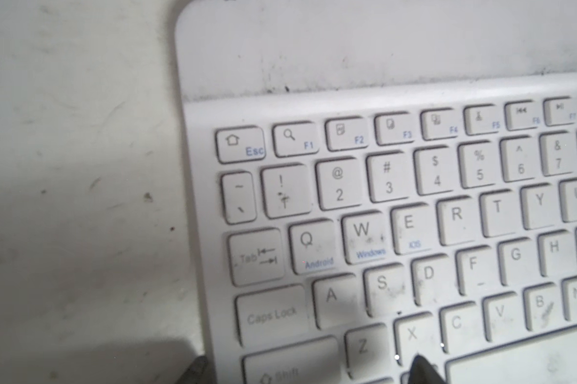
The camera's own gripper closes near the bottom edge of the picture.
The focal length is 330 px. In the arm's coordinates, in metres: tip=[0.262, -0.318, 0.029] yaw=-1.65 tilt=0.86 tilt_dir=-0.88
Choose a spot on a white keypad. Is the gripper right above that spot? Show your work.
White keypad: at (474, 222)
Spot straight below the gripper: (307, 371)
Gap right in the image: about 0.051 m
Gap up in the image: about 0.039 m
Image right, in the arm's axes = (cos(yaw), sin(yaw)) = (cos(-1.65), sin(-1.65)) = (-0.079, -0.997)
Image up, in the arm's axes = (-sin(yaw), cos(yaw)) = (0.997, -0.079)
Move = gap right * image right + gap up * image up = 0.051 * (-0.079, -0.997) + 0.039 * (0.997, -0.079) = (0.035, -0.054) m
Target = tip + move = (0.262, -0.318) + (0.035, -0.054) = (0.297, -0.372) m
Length of the move = sqrt(0.035^2 + (-0.054)^2) = 0.064 m
Lined up (within 0.02 m)? 0.064 >= 0.02, so no
